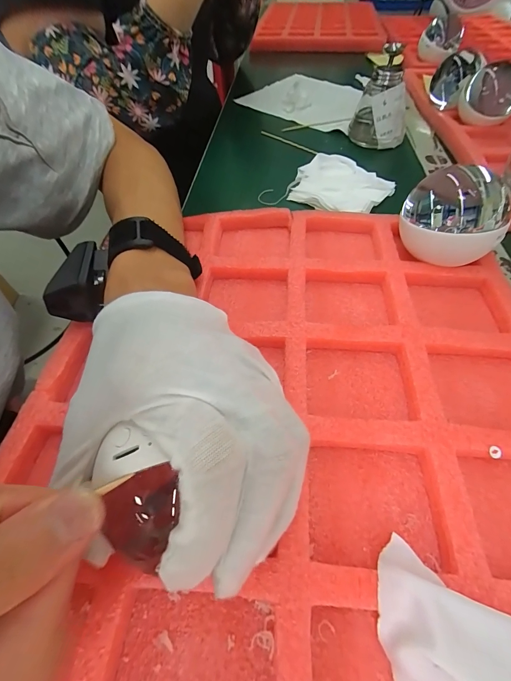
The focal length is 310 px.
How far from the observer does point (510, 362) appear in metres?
0.208

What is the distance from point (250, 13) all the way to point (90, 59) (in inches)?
13.75

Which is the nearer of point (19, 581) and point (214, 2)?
point (19, 581)

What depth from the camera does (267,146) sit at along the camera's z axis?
0.598 meters

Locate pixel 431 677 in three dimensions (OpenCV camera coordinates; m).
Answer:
(0.069, 0.131, 0.125)

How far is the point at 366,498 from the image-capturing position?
0.171m

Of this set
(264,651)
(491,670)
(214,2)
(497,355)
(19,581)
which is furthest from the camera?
(214,2)

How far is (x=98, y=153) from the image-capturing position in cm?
28.6

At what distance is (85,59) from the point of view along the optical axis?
391mm

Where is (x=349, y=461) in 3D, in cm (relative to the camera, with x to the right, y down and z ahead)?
(5.5, 6.9, 18.2)

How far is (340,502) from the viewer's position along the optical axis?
17.1 centimetres

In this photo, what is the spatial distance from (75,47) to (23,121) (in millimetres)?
262

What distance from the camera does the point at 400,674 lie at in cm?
13.0

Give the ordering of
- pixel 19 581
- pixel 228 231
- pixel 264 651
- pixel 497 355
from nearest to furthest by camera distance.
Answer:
pixel 19 581, pixel 264 651, pixel 497 355, pixel 228 231

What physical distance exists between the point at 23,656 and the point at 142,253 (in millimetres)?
189

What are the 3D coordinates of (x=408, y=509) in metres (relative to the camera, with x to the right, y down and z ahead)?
(0.082, 0.089, 0.167)

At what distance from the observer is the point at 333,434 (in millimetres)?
177

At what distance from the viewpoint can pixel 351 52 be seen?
0.720 metres

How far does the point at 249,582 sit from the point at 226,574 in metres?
0.042

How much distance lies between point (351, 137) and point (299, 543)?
0.510m

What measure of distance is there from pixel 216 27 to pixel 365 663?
0.897 m

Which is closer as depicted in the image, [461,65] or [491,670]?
[491,670]

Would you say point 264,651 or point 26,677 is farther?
point 264,651
